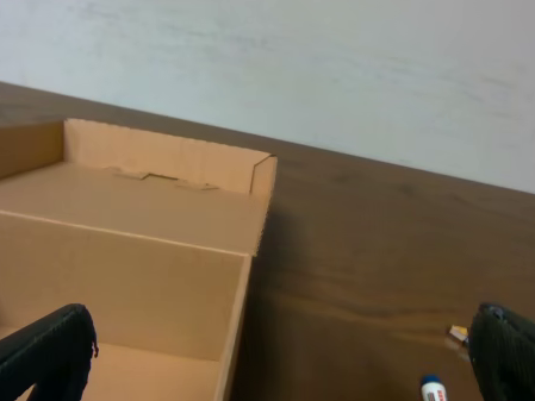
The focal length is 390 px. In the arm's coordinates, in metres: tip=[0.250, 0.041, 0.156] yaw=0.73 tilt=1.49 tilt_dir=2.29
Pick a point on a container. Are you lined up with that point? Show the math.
Container: at (103, 238)
Where the gripper would land if lowered straight down: below the image
Error right in the image ≈ -0.097 m
Error up in the image ≈ 0.121 m
Image right, in the arm's axes = (cos(yaw), sin(yaw)) = (cos(0.73), sin(0.73)) = (0.745, 0.667)
Image up, in the arm's axes = (-sin(yaw), cos(yaw)) = (-0.667, 0.745)
Move = error right × image right + error up × image up = -0.097 × (0.745, 0.667) + 0.121 × (-0.667, 0.745) = (-0.153, 0.025) m
New position = tip + move = (0.250, 0.041) + (-0.153, 0.025) = (0.097, 0.066) m
Distance to move = √((-0.153)² + 0.025²) = 0.155 m
Lined up (within 0.02 m)? 0.155 ≥ 0.02, so no
